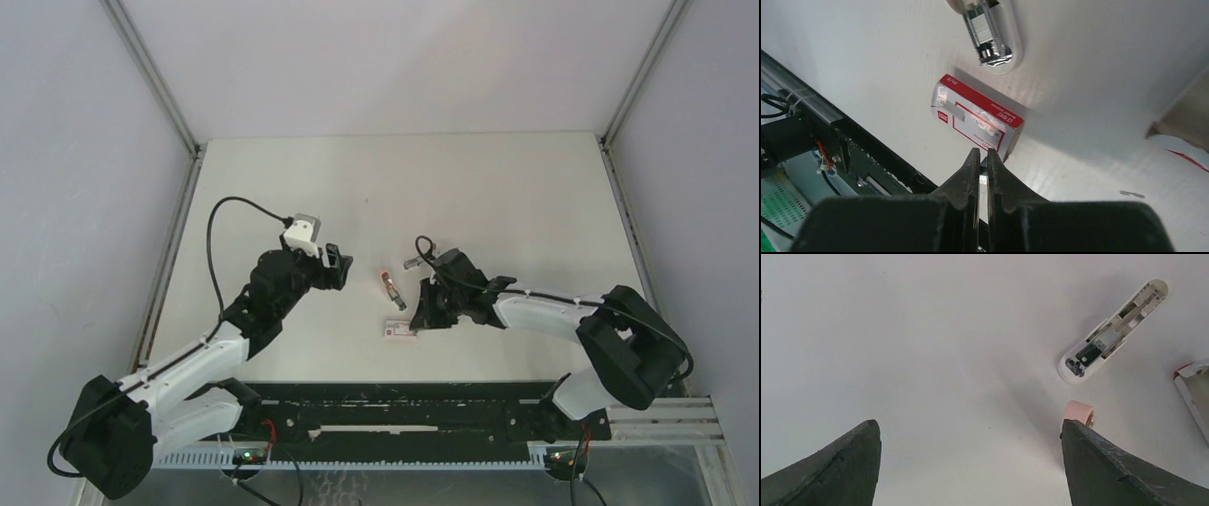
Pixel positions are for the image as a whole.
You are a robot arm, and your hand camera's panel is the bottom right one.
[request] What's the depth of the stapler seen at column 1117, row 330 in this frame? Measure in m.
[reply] The stapler seen at column 1117, row 330 sits 0.340 metres from the camera.
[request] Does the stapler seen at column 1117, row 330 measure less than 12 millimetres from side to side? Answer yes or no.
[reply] No.
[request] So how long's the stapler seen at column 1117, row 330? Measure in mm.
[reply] Tip to tip, the stapler seen at column 1117, row 330 measures about 106 millimetres.
